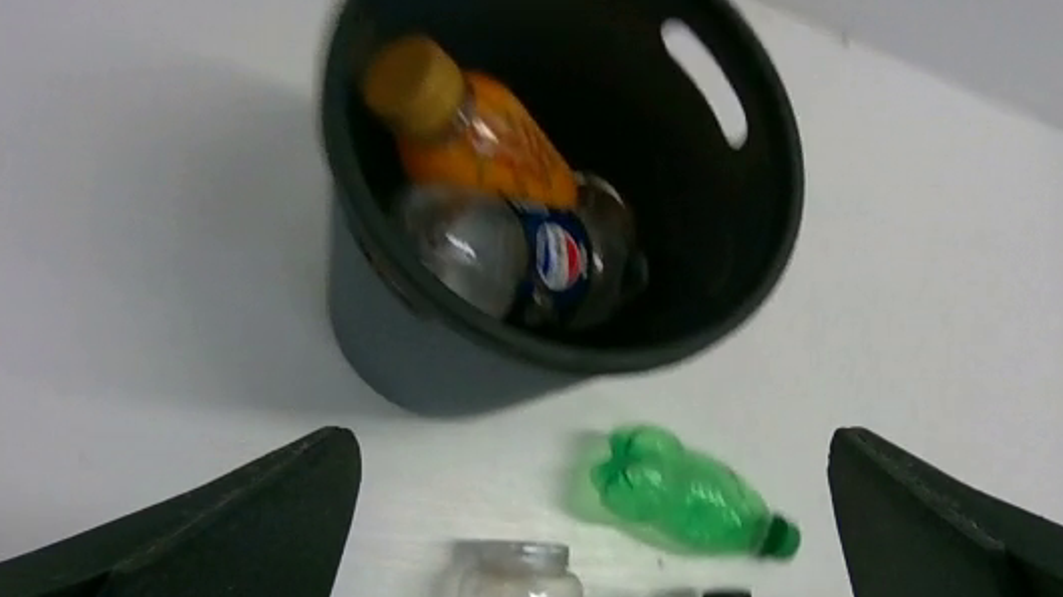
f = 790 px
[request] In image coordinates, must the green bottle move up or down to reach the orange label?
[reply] Up.
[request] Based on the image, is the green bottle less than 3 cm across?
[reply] No.
